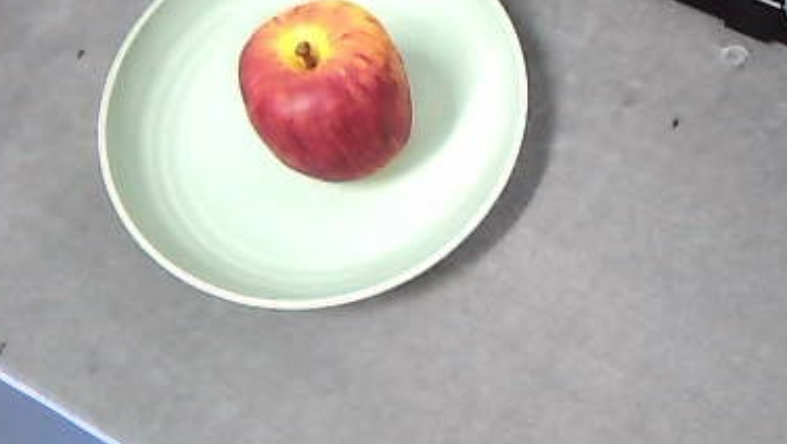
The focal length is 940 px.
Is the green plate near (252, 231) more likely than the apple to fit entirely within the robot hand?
No
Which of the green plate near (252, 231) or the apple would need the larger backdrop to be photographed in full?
The green plate
